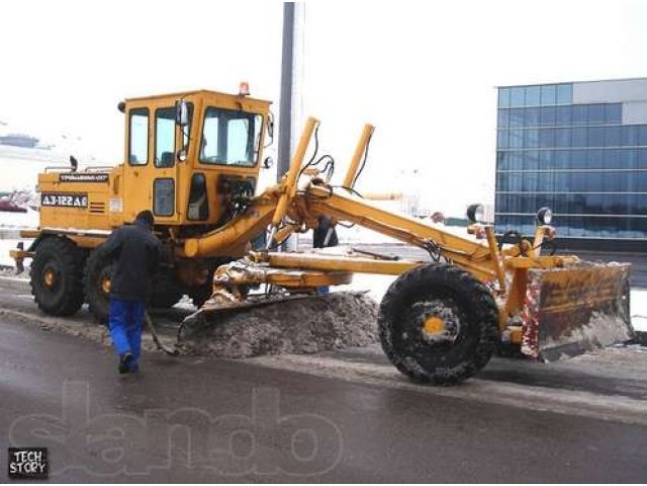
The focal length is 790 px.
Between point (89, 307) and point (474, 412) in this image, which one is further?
point (89, 307)

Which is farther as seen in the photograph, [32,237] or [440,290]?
[32,237]

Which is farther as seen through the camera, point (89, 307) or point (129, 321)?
point (89, 307)

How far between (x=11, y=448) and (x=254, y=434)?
1.63 meters

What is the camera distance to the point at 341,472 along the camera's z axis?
490 cm

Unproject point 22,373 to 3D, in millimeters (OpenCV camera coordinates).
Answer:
(-2867, 1238, 7484)

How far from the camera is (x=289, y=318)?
8844mm

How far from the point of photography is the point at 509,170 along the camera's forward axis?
45.2 metres

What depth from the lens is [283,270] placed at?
28.5 feet

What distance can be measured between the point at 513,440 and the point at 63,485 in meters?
3.02

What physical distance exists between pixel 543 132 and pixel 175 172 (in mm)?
37655

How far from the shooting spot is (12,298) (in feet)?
44.0

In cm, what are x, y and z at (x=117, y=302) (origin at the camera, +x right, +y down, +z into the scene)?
(-203, 58, 775)

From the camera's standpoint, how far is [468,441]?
5547 millimetres

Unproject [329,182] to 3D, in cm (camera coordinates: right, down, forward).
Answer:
(7, -71, 927)

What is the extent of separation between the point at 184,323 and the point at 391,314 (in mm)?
2481

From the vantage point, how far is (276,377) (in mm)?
7496

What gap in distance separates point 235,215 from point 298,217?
1155 millimetres

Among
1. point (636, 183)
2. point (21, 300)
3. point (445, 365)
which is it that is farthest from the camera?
point (636, 183)

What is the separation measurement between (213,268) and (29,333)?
2447 mm

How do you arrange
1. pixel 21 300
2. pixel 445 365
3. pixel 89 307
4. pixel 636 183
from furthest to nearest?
pixel 636 183 → pixel 21 300 → pixel 89 307 → pixel 445 365

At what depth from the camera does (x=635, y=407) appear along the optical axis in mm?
6531

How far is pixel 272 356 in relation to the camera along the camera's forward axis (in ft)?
27.6
